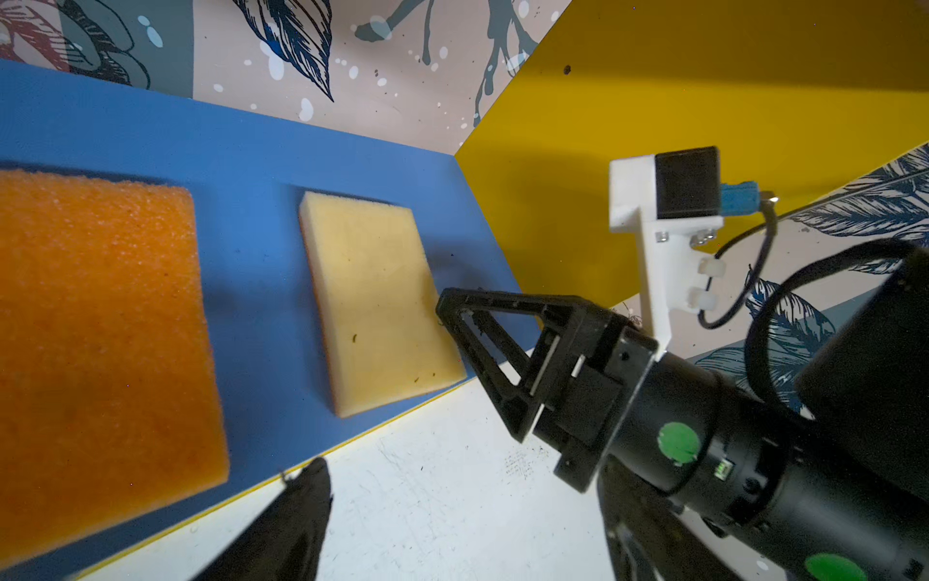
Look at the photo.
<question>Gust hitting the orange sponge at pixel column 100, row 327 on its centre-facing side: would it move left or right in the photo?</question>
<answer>Left.</answer>
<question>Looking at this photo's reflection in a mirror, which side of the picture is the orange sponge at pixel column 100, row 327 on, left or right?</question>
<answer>Right.</answer>
